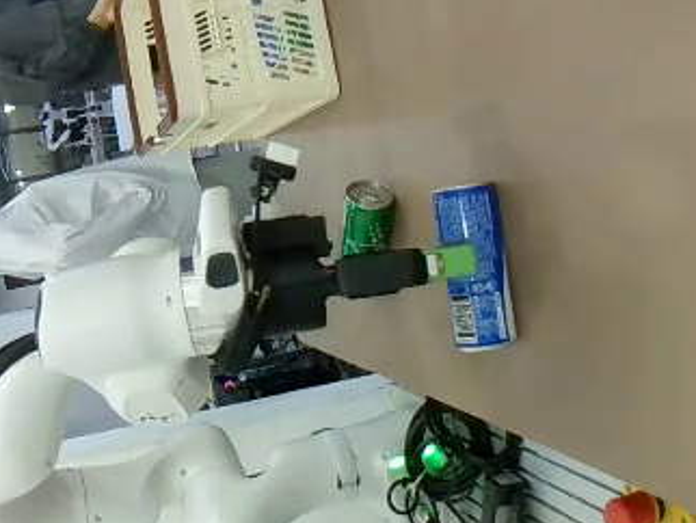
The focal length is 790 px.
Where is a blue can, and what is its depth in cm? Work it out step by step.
Pixel: (463, 210)
Edges: (463, 185), (488, 348)
Apparent span = √((488 - 463)² + (348 - 185)²) = 165 px
Physical span ≈ 13.3 cm
Depth = focal length × physical span / apparent span = 790 × 13.3 / 165 = 63.7 cm
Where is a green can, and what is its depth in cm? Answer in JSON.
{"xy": [368, 223], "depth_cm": 81.8}
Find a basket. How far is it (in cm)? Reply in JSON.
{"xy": [223, 39], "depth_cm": 84.7}
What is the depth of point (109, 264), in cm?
61.0
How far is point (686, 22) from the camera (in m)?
0.373
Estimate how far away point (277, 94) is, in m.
0.875
